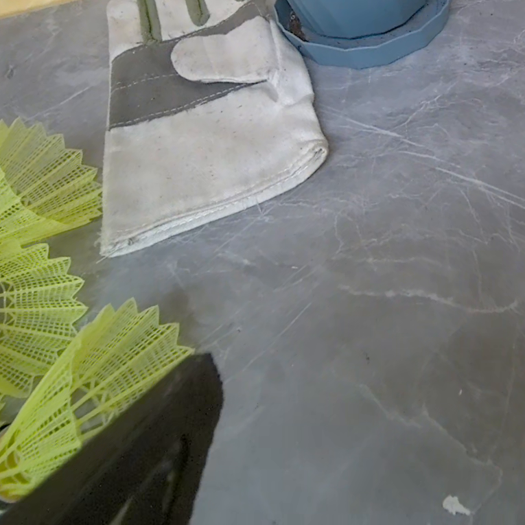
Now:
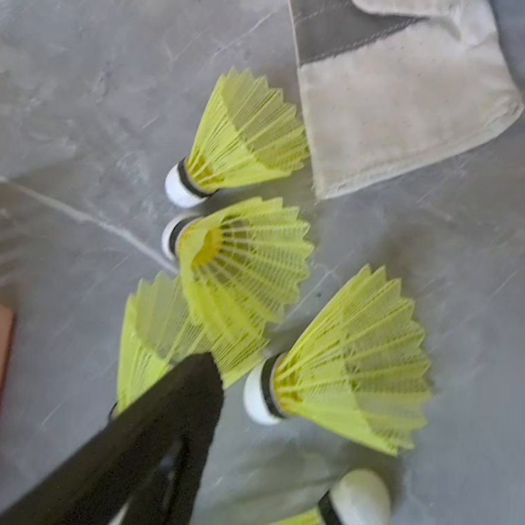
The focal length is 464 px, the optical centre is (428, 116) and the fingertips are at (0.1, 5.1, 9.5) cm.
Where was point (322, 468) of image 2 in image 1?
out of view
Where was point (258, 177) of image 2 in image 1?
[27, 231]
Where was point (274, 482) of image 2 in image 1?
out of view
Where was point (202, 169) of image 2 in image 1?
out of view
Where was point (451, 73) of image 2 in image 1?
[265, 129]
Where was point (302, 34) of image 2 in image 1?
[117, 101]
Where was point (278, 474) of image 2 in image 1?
out of view
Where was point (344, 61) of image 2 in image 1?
[159, 124]
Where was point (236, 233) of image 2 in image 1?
out of view
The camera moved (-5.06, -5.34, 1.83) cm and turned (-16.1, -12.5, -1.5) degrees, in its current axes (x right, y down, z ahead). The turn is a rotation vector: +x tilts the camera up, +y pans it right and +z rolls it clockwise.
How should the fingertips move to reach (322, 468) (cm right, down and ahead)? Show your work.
Match in image 1: out of view, so can't triangulate
Depth by eye ≈ 21.0 cm
Right of the camera ≈ -4.8 cm
Down from the camera ≈ 14.9 cm
From the fingertips = (right, down, depth) − fingertips = (-4.8, 14.9, 21.0) − (0.1, 5.1, 9.5) = (-4.9, 9.8, 11.5) cm
Is that point where the fingertips would close? no
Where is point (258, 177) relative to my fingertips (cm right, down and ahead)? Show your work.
Match in image 1: (27, 231)
Lens distortion: small
With the camera's turn undone = (27, 231) rotated by (16.1, 12.5, 1.5) degrees = (184, 84)
Parallax in y = 84 − 177 = -93 px
Pixels from centre = 84 − 116 = -32 px
Depth = (focal length × move down − pixels from centre × move ahead) / parallax = (464 × (-5.34) − (-32) × 1.83) / (-93) = (-2477.76 − (-58.56)) / (-93) = -2419.2 / (-93) = 26.0 cm
Right of the camera ≈ -9.6 cm
Down from the camera ≈ 3.2 cm
From the fingertips = (right, down, depth) − fingertips = (-9.6, 3.2, 26.0) − (0.1, 5.1, 9.5) = (-9.7, -1.9, 16.5) cm
Is that point where the fingertips would close? no
